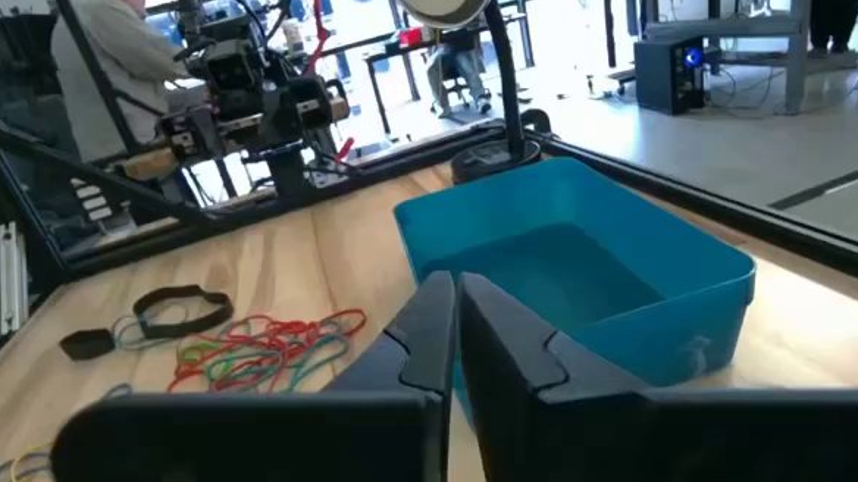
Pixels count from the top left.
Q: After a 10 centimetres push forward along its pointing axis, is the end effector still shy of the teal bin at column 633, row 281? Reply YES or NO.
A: YES
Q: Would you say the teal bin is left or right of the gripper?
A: right
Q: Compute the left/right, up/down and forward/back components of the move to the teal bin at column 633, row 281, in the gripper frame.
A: right 16.1 centimetres, down 12.7 centimetres and forward 24.2 centimetres
